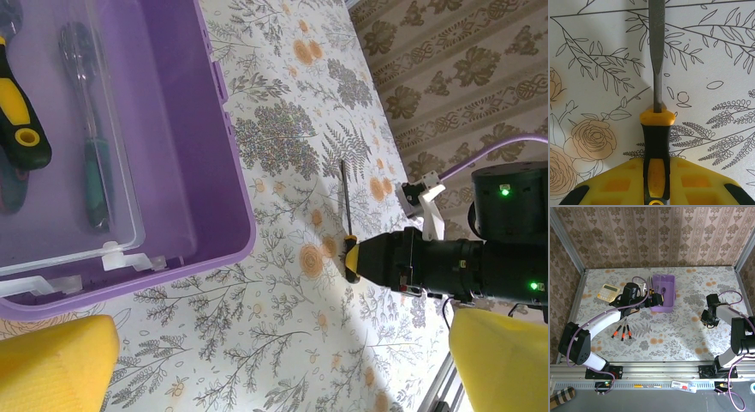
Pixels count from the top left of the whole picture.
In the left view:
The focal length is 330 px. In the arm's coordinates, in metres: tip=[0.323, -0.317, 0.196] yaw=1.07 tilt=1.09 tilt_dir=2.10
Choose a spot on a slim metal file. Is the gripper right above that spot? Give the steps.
Slim metal file: at (352, 275)
Where the gripper would land: (89, 342)
Offset right in the image: about 0.284 m
Offset up in the image: about 0.080 m
Image right, in the arm's axes = (cos(yaw), sin(yaw)) = (cos(1.07), sin(1.07)) = (0.480, 0.877)
Image up, in the arm's axes = (-sin(yaw), cos(yaw)) = (-0.877, 0.480)
Move = offset right * image right + offset up * image up = 0.284 * (0.480, 0.877) + 0.080 * (-0.877, 0.480) = (0.066, 0.287) m
New position = tip + move = (0.323, -0.317) + (0.066, 0.287) = (0.389, -0.030) m
Length of the move = sqrt(0.066^2 + 0.287^2) = 0.294 m
Lined up (within 0.02 m)? 0.294 >= 0.02, so no
